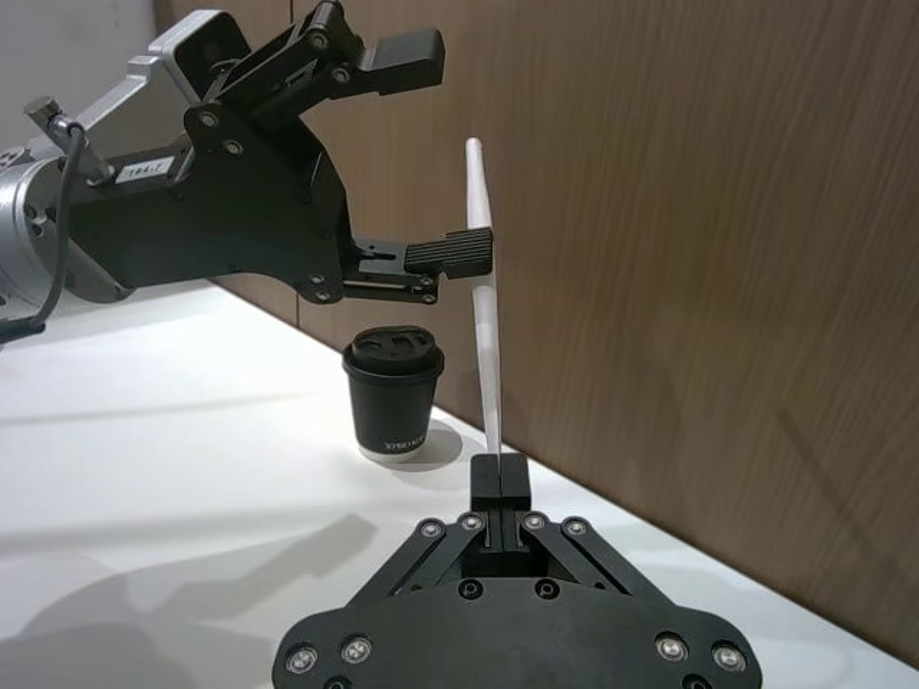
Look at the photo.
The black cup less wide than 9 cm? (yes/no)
Yes.
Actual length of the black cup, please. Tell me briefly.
It measures roughly 11.3 cm.
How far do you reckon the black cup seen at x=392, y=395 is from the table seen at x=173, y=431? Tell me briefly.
~22.1 cm
